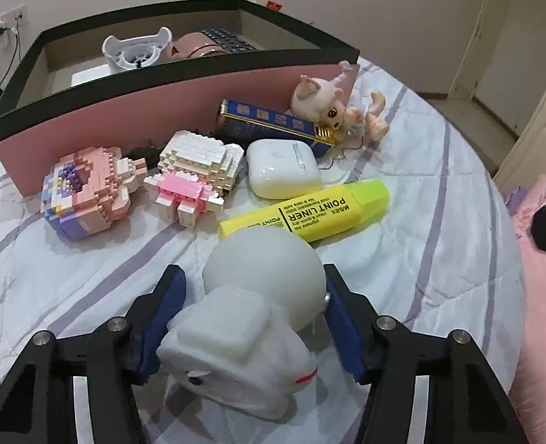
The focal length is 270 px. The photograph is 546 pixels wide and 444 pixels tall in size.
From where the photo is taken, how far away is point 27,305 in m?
0.085

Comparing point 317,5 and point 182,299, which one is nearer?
point 182,299

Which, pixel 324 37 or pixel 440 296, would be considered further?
pixel 324 37

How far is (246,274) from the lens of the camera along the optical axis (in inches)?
3.44

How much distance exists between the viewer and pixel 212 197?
0.129 meters

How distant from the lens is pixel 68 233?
10.6 centimetres

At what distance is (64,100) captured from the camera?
102mm

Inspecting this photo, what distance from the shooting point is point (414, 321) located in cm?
11.9

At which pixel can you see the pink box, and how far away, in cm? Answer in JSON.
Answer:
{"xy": [149, 108], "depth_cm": 13.7}

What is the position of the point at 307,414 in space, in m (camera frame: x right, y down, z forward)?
(0.015, 0.077, 0.089)

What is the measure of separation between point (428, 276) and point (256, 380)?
0.387 feet

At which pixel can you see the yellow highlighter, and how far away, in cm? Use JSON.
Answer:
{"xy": [308, 214], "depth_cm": 13.7}

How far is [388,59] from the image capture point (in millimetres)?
1591

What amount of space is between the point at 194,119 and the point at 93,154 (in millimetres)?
69

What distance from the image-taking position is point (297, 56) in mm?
169

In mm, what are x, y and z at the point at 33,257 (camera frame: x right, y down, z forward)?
(-122, 22, 100)

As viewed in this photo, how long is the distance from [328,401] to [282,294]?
0.055 meters

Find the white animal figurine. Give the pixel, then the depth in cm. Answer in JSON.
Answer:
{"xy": [255, 307], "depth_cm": 7.6}

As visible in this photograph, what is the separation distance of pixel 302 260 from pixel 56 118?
14.3cm

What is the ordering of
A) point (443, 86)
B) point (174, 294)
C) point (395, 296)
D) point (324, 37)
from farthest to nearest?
point (443, 86) > point (324, 37) > point (395, 296) > point (174, 294)
